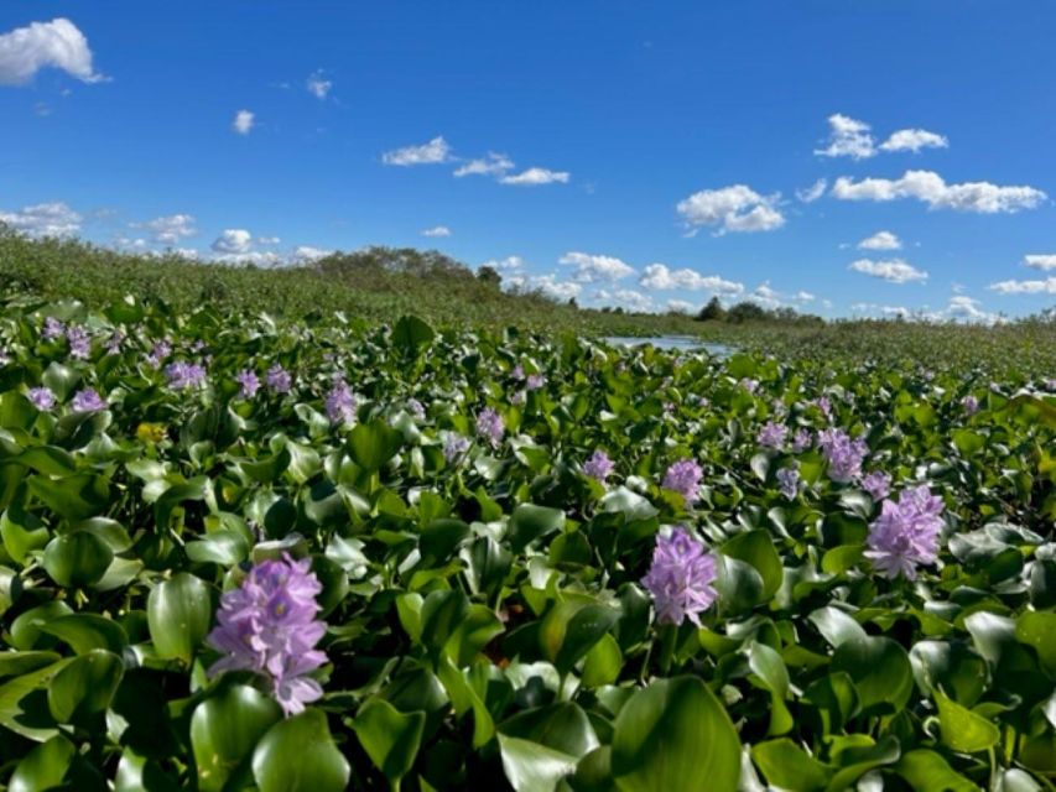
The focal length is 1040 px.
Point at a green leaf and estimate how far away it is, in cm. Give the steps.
Pixel: (178, 616)
Edges: (172, 658), (186, 572)
Apparent span = sqrt((186 - 172)**2 + (658 - 572)**2) = 87 px
True span ~ 9.4 cm
Distance from the camera = focal length * true span / apparent span = 1040 * 9.4 / 87 = 112.4 cm
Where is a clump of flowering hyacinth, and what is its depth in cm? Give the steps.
Pixel: (274, 630)
Edges: (265, 561), (287, 714)
Apparent span = sqrt((287 - 265)**2 + (714 - 561)**2) = 155 px
True span ~ 14.4 cm
Distance from the camera = focal length * true span / apparent span = 1040 * 14.4 / 155 = 96.6 cm
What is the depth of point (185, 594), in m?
1.126
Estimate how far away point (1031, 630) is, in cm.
124.6
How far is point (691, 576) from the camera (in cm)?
121.2
